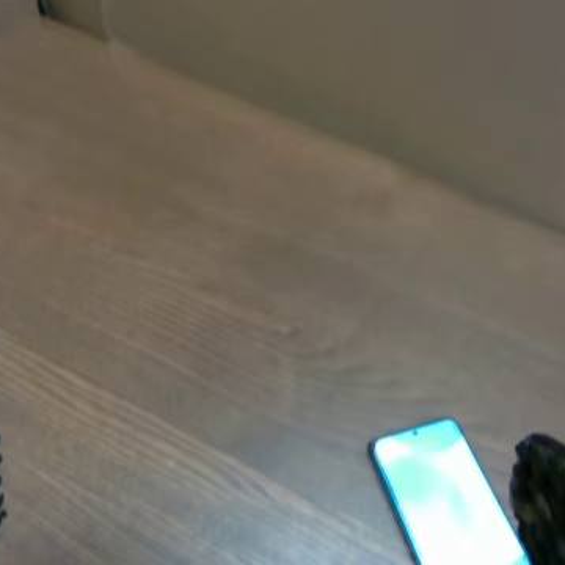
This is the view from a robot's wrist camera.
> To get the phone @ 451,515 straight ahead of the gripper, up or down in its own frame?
Down.
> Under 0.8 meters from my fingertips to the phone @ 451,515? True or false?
True.
